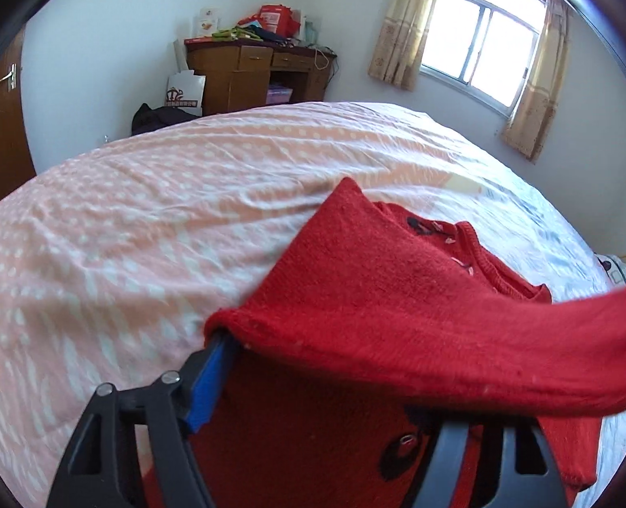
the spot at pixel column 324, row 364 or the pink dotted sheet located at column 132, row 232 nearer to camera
the spot at pixel column 324, row 364
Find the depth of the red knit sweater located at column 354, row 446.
3.3 in
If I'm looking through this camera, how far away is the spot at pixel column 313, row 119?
14.0 in
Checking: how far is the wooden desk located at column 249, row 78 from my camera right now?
48.4 in
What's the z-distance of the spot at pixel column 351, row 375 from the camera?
3.2 in
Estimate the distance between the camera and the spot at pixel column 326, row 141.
11.0 in
